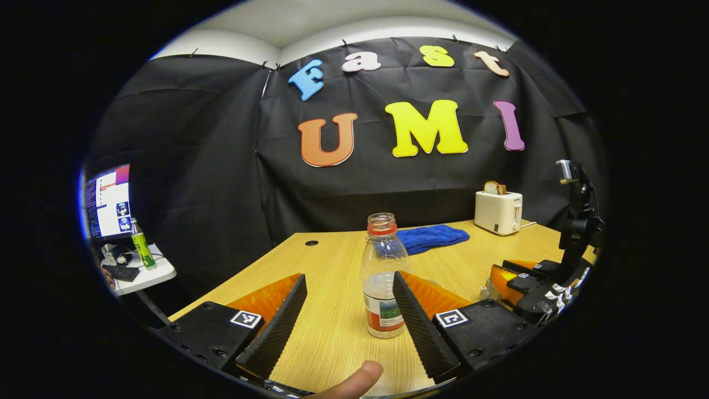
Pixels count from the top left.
**Question:** Not the pixel distance, the real one: how far is the point at <359, 274> from the point at <369, 186>? In centimeters, please. Digits only.
**Answer:** 41.3

**Question:** Tell me the distance between the camera and the point at <359, 274>. In centimeters, please. Digits only.
**Answer:** 39.8

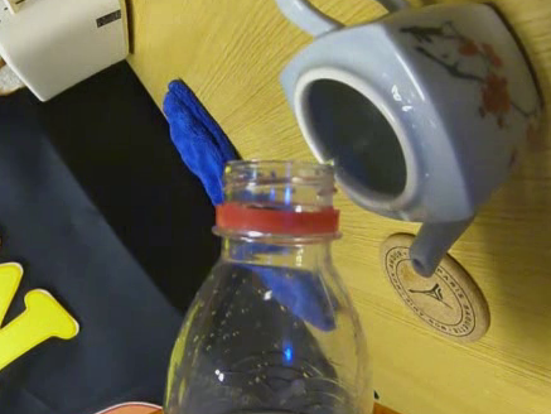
**Question:** Not the pixel distance, the real one: how far is the point at <338, 376> from the point at <72, 403>? In centimeters, please. Digits only.
**Answer:** 70.3

**Question:** Tell me the distance between the camera and the point at <338, 376>. In centimeters, please. Digits only.
**Answer:** 8.3

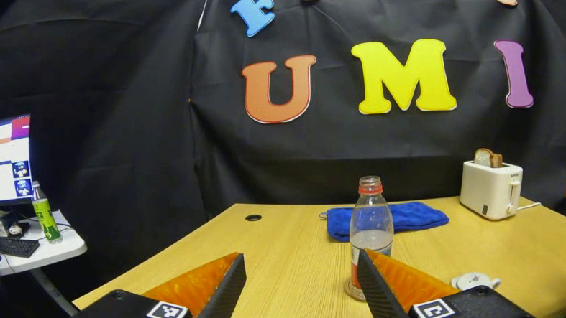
**Question:** Not the pixel distance, the real one: how far is the point at <291, 289> from the small square black-and-white marker @ <167, 311>? In centimeters, please. Digits only.
**Answer:** 32.9

**Question:** Tell me the distance between the camera and the small square black-and-white marker @ <167, 311>. In centimeters, please. Digits only.
**Answer:** 6.2

